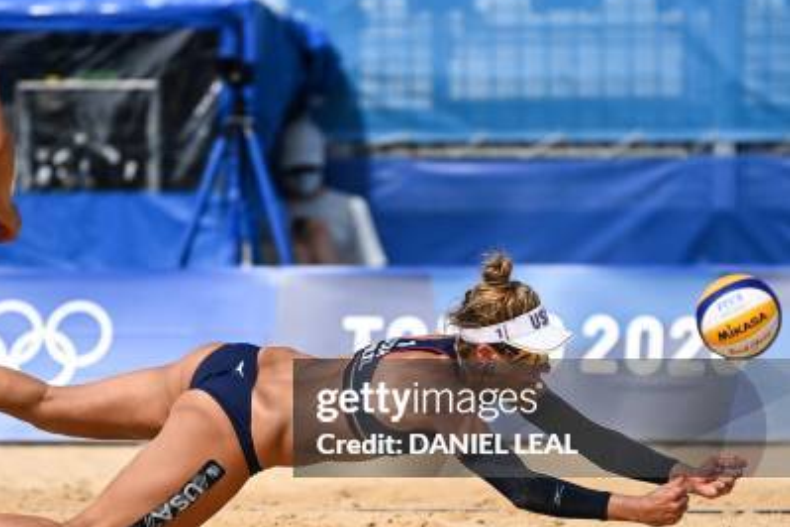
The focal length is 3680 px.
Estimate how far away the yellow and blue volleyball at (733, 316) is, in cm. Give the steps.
Opposite edges: (695, 316), (782, 316)
Physical span: about 27.7 cm
Apparent span = 782 - 695 = 87 px
Distance = focal length * physical span / apparent span = 3680 * 27.7 / 87 = 1171.7 cm
